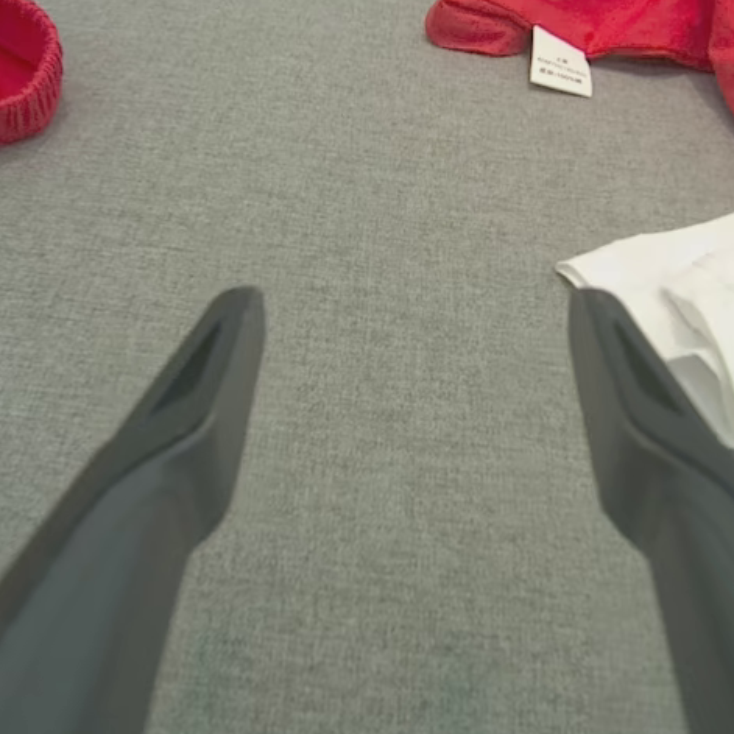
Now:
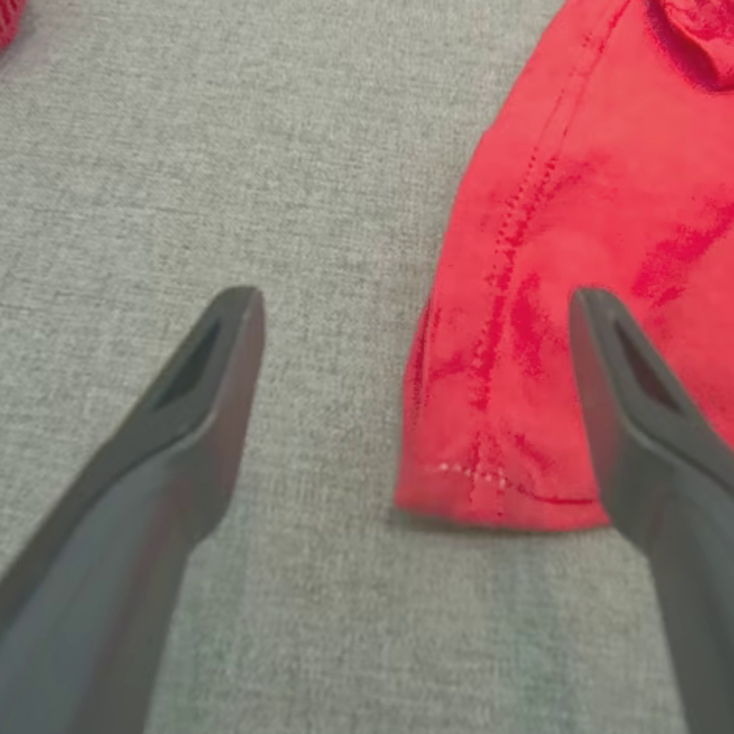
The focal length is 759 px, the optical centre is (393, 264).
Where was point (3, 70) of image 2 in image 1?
[44, 145]
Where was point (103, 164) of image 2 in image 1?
[125, 215]
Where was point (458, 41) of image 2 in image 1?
[403, 122]
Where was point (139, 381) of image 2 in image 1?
[158, 370]
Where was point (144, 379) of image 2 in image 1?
[161, 369]
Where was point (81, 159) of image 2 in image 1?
[108, 212]
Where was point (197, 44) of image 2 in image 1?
[196, 124]
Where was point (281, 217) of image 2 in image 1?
[263, 254]
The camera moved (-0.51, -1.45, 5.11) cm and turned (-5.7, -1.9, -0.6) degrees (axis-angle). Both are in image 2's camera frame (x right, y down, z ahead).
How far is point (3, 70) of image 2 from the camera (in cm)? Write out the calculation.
In image 1: (44, 145)
Lens distortion: small
Corrected for the turn = (44, 145) rotated by (5.7, 1.9, 0.6) degrees = (69, 65)
Disparity in x = 69 - 3 = 66 px
Pixels from centre = 69 - 393 = -324 px
Depth = (focal length * move right - pixels from centre * move ahead) / disparity = (759 * (-0.51) - (-324) * 5.11) / 66 = (-387.09 - (-1655.64)) / 66 = 1268.55 / 66 = 19.2 cm
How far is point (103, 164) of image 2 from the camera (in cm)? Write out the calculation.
In image 1: (125, 215)
Lens distortion: small
Corrected for the turn = (125, 215) rotated by (5.7, 1.9, 0.6) degrees = (151, 137)
Disparity in x = 151 - 103 = 48 px
Pixels from centre = 151 - 393 = -242 px
Depth = (focal length * move right - pixels from centre * move ahead) / disparity = (759 * (-0.51) - (-242) * 5.11) / 48 = (-387.09 - (-1236.62)) / 48 = 849.53 / 48 = 17.7 cm
